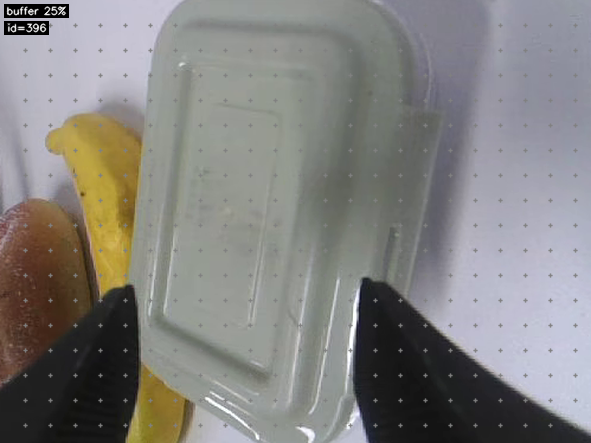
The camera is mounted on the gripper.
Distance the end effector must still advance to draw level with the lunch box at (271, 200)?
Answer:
Roughly 6.1 centimeters
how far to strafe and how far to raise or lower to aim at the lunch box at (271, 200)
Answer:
Right: 0.9 centimeters, then up: 0.0 centimeters
